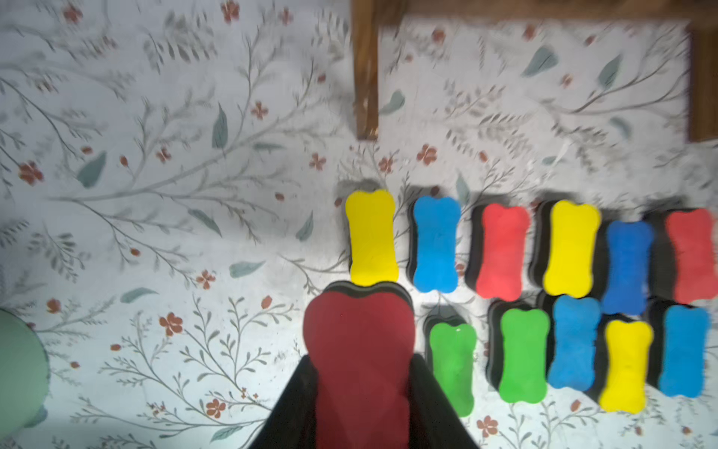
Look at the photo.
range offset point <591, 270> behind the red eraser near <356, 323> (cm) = 13.2
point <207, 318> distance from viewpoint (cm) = 21.4
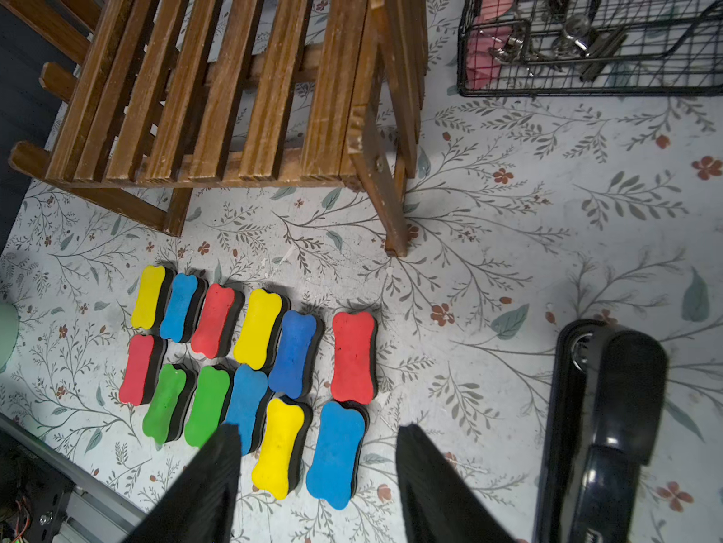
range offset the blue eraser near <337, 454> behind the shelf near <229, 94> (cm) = 6.4
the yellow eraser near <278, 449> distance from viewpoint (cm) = 26.3
